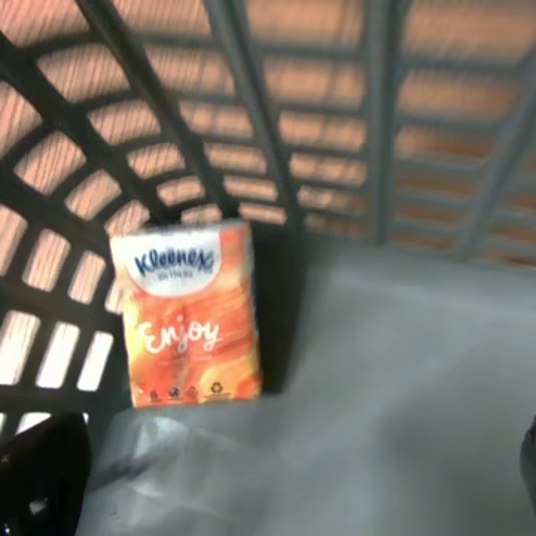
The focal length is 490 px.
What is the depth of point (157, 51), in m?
0.134
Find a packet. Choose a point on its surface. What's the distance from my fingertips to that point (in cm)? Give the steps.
Where the fingertips would meet: pixel (297, 440), depth ≈ 9.5 cm
Packet: pixel (182, 265), depth ≈ 19.3 cm
Forward = object depth - fingertip depth = 19.3 - 9.5 = 9.8 cm
Right of the fingertips ≈ -4.7 cm
Down from the fingertips ≈ -3.5 cm
Distance = √(forward² + right² + down²) = √(9.8² + (-4.7)² + (-3.5)²) = 11.4 cm
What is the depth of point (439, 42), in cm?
10.5
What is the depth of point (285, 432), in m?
0.222
